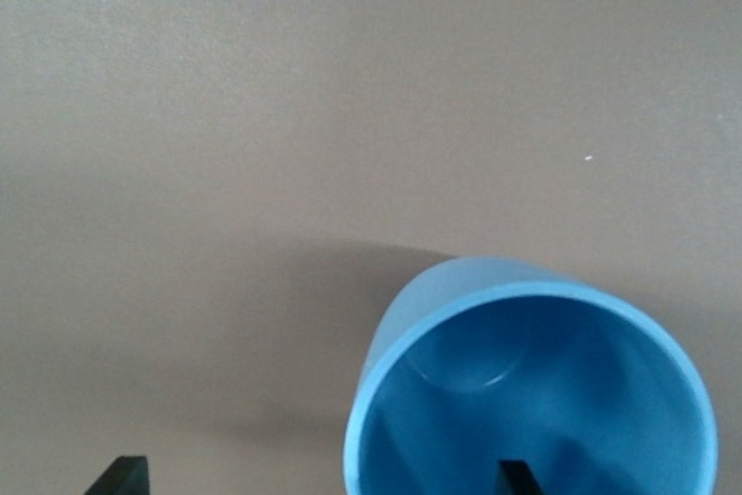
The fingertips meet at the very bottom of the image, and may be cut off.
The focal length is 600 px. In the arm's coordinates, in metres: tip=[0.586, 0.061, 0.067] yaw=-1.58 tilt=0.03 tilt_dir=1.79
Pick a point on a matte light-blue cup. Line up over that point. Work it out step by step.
Matte light-blue cup: pixel (500, 358)
Where the gripper would land: (343, 386)
Error right in the picture ~ 0.061 m
Error up in the picture ~ 0.011 m
Picture right, in the arm's axes = (cos(yaw), sin(yaw)) = (cos(-1.58), sin(-1.58)) = (-0.009, -1.000)
Picture up, in the arm's axes = (-sin(yaw), cos(yaw)) = (1.000, -0.009)
Move = error right * picture right + error up * picture up = 0.061 * (-0.009, -1.000) + 0.011 * (1.000, -0.009) = (0.010, -0.061) m
New position = tip + move = (0.586, 0.061) + (0.010, -0.061) = (0.596, 0.000) m
Distance to move = sqrt(0.010**2 + (-0.061)**2) = 0.062 m
Already lined up (within 0.02 m)? 0.062 >= 0.02, so no
